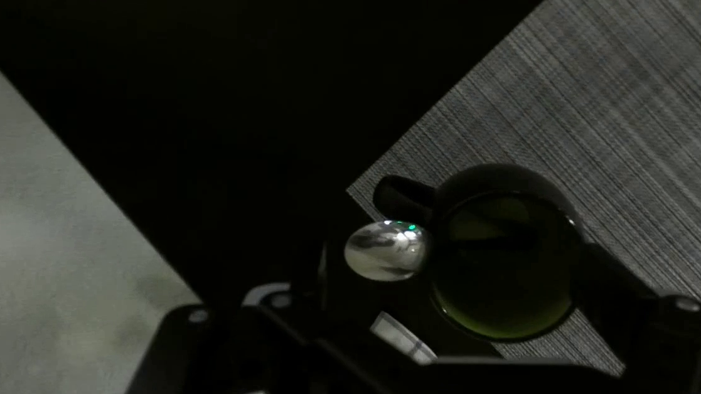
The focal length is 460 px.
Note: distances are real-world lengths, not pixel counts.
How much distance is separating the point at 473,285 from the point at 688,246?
7.06 inches

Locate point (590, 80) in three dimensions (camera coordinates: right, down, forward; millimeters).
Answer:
(169, -82, 323)

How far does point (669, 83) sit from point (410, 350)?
0.27 m

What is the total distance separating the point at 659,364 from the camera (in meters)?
0.09

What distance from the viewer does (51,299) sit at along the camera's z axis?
0.31 m

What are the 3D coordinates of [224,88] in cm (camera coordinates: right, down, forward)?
(-10.3, -8.9, 38.3)

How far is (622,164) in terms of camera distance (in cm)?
32.7

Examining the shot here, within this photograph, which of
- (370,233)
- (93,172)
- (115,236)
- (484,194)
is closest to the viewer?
(370,233)

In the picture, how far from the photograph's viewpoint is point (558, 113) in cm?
33.1

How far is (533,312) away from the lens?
0.27 meters

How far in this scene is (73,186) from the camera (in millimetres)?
395

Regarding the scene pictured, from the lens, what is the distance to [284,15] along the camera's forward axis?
36.4cm

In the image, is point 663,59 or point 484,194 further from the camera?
point 663,59

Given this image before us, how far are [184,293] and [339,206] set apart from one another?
16.2 cm

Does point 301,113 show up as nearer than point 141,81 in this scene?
Yes

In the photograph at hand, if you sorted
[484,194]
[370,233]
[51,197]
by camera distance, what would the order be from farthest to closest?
1. [51,197]
2. [484,194]
3. [370,233]

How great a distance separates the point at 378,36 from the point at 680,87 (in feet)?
0.70

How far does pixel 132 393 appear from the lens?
0.08 meters

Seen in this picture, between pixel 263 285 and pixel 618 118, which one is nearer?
pixel 618 118

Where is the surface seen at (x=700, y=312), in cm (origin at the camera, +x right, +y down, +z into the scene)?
(8.5, 2.8, 11.0)

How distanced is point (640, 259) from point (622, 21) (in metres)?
0.17

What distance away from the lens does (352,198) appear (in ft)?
1.23

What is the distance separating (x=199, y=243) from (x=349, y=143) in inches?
6.41
